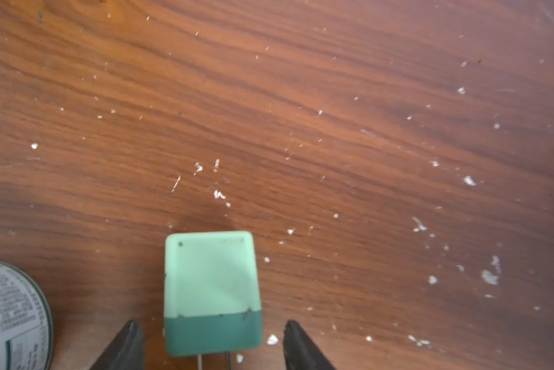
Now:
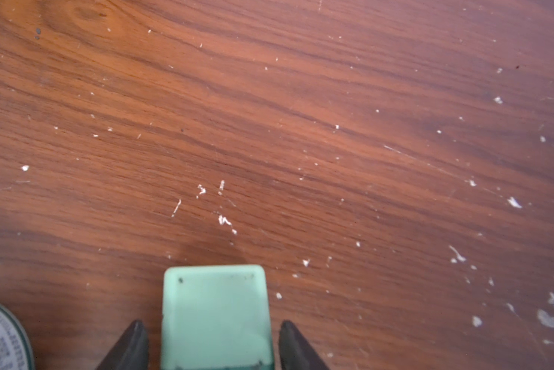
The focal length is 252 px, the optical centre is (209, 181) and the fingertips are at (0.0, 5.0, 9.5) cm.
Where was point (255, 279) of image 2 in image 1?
[244, 242]
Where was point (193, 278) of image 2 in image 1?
[191, 242]
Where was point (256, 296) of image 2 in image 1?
[245, 256]
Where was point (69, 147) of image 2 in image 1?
[75, 127]
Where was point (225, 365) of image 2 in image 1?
[219, 312]
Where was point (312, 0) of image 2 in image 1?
out of view
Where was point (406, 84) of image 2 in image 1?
[382, 74]
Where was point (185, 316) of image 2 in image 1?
[185, 273]
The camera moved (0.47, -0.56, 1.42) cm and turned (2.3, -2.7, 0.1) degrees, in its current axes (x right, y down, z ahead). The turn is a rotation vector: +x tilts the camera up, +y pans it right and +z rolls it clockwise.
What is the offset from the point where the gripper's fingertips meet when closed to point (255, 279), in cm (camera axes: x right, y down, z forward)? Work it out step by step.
Same point in image 1: (244, 242)
Lens distortion: small
Corrected for the turn = (244, 242) rotated by (-2.3, 2.7, -0.1) degrees = (257, 253)
Disparity in y = 253 − 279 = -26 px
Pixels from centre = 253 − 181 = 72 px
Depth = (focal length × move down − pixels from centre × move ahead) ÷ disparity = (252 × (-0.56) − 72 × 1.42) ÷ (-26) = (-141.12 − 102.24) ÷ (-26) = -243.36 ÷ (-26) = 9.4 cm
Right of the camera ≈ 1.7 cm
Down from the camera ≈ 3.4 cm
Offset = (right, down, depth) − fingertips = (1.7, 3.4, 9.4) − (0.0, 5.0, 9.5) = (1.7, -1.6, -0.1) cm
Between the fingers? maybe
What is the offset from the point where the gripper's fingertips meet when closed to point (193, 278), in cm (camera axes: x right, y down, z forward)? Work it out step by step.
Same point in image 1: (191, 242)
Lens distortion: small
Corrected for the turn = (191, 242) rotated by (-2.3, 2.7, -0.1) degrees = (203, 253)
Disparity in y = 253 − 278 = -25 px
Pixels from centre = 253 − 181 = 72 px
Depth = (focal length × move down − pixels from centre × move ahead) ÷ disparity = (252 × (-0.56) − 72 × 1.42) ÷ (-25) = (-141.12 − 102.24) ÷ (-25) = -243.36 ÷ (-25) = 9.7 cm
Right of the camera ≈ -0.6 cm
Down from the camera ≈ 3.4 cm
Offset = (right, down, depth) − fingertips = (-0.6, 3.4, 9.7) − (0.0, 5.0, 9.5) = (-0.6, -1.6, 0.2) cm
Between the fingers? maybe
